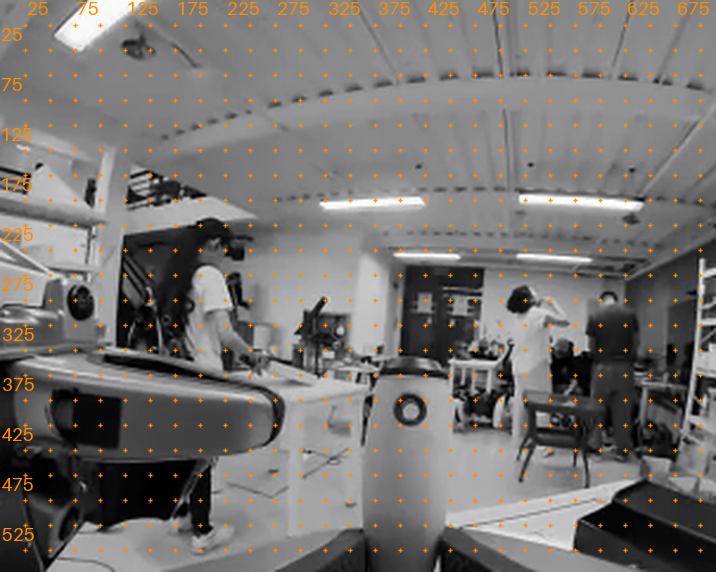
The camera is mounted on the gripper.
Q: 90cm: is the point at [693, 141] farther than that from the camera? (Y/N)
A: Y
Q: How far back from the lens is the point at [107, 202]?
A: 313cm
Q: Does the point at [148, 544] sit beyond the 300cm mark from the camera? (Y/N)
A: N
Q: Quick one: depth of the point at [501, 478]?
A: 240cm
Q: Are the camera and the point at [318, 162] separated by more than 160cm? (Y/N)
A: Y
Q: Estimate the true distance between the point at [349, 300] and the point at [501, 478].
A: 344cm
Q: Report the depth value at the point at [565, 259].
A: 502cm
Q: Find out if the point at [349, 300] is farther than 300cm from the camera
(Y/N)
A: Y
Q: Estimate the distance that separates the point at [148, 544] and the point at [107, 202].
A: 300cm
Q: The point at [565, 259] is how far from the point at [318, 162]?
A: 387cm
